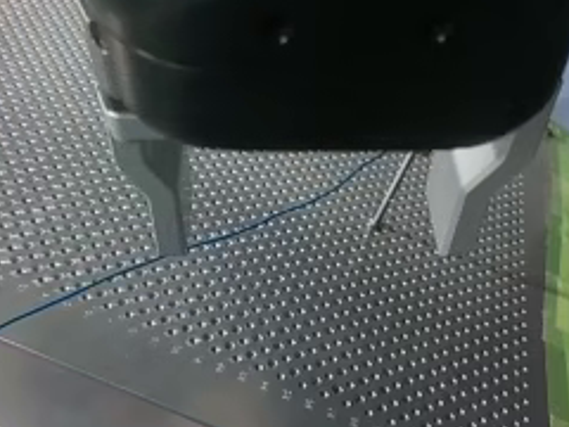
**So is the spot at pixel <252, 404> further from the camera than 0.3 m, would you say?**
yes

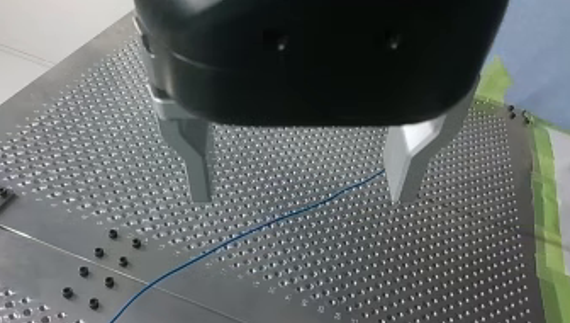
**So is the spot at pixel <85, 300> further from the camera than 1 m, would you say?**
no

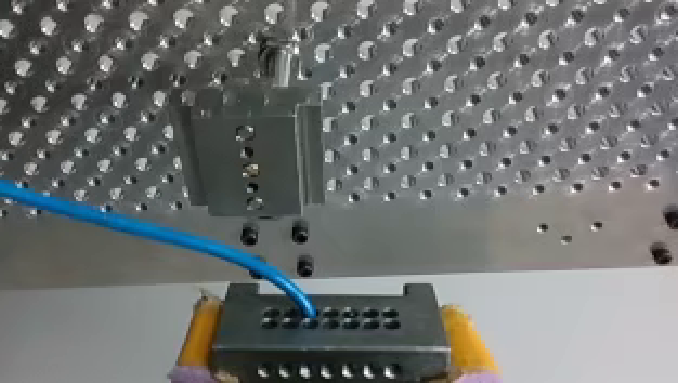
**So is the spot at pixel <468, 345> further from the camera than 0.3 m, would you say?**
no

